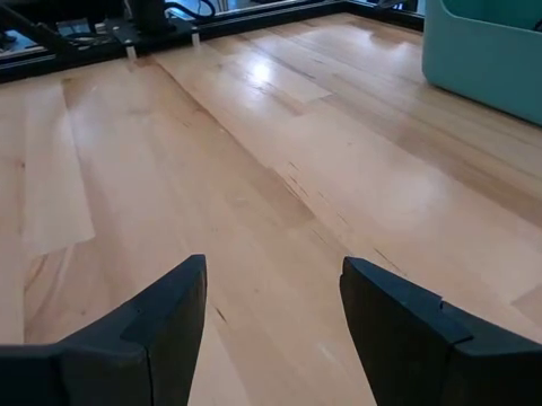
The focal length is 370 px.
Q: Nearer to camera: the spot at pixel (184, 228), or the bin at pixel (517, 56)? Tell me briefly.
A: The spot at pixel (184, 228), I think.
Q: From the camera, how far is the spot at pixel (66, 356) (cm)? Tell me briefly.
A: Roughly 3 centimetres from the viewpoint.
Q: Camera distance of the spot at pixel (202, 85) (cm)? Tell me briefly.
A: 46 centimetres or so.
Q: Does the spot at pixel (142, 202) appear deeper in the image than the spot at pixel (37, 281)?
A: Yep
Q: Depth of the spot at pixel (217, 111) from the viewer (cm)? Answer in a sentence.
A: Its depth is about 40 centimetres.
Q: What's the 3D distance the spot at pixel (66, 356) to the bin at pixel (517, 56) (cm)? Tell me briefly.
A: Straight line: 39 centimetres.
